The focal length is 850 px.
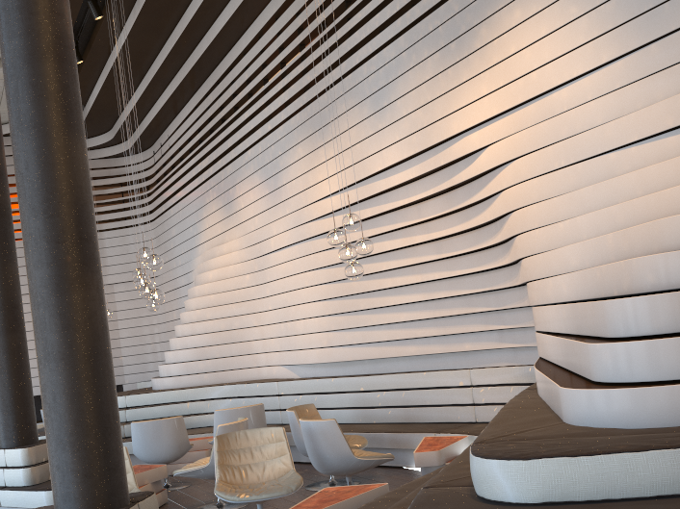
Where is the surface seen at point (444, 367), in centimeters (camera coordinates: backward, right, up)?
(-862, 105, -114)

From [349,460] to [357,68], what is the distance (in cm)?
381

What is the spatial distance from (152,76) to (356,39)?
5.46 metres

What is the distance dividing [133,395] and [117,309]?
519cm

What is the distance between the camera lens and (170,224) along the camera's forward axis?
1489 cm

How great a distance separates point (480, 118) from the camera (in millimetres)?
6682

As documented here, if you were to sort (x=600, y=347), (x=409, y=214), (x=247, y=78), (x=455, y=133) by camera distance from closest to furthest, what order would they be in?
(x=600, y=347)
(x=455, y=133)
(x=409, y=214)
(x=247, y=78)

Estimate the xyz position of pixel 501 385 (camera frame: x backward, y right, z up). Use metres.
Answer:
(-8.11, 1.52, -1.24)

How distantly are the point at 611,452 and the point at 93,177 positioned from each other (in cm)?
1500

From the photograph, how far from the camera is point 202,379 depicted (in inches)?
452

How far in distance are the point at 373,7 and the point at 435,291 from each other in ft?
8.89

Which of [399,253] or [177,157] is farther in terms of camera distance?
[177,157]

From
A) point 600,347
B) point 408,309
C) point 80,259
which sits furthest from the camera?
point 408,309

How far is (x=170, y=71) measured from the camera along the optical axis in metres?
12.7

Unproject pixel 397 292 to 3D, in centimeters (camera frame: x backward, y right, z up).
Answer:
(-871, 58, -39)

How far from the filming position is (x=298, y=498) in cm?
745

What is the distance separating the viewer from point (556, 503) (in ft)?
10.1

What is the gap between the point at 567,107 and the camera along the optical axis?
5854mm

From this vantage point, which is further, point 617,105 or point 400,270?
point 400,270

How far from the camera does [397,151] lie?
7.81 m

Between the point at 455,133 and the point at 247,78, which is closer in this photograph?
the point at 455,133

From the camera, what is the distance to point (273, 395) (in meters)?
10.4

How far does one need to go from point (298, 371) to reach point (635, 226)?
20.9 ft
